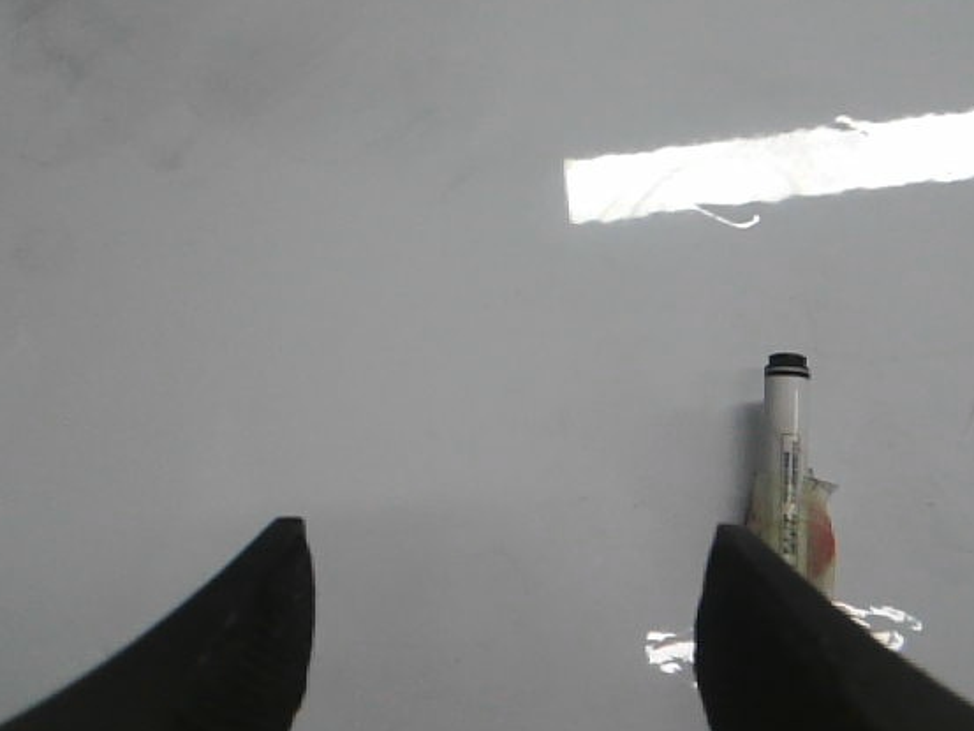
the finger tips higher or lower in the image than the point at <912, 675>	higher
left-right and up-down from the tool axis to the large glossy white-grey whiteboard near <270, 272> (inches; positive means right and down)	-3.6, 1.0
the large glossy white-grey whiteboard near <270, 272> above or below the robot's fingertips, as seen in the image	above
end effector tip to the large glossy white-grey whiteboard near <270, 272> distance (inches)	10.0
